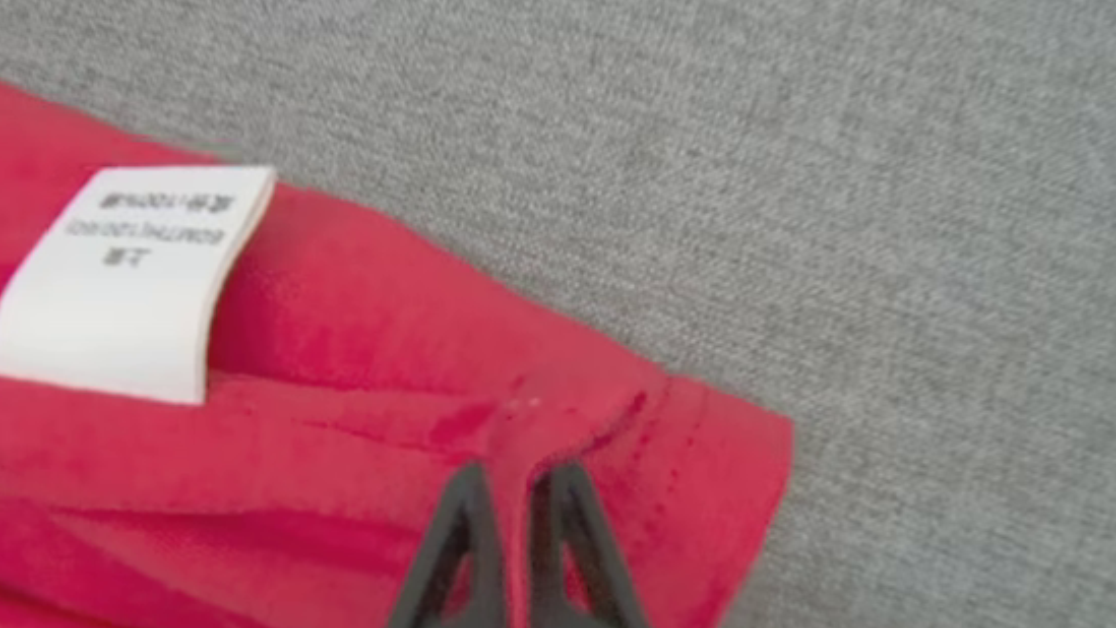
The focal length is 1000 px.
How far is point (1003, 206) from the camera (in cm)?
13.4
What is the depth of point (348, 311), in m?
0.133
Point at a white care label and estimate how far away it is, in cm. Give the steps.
Position in the image: (129, 279)
Endpoints: (86, 392), (162, 166)
Apparent size = sqrt((162 - 86)**2 + (392 - 166)**2) = 238 px
Physical size ~ 3.1 cm
Depth = focal length * physical size / apparent size = 1000 * 3.1 / 238 = 13.0 cm
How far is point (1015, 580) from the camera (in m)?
0.132
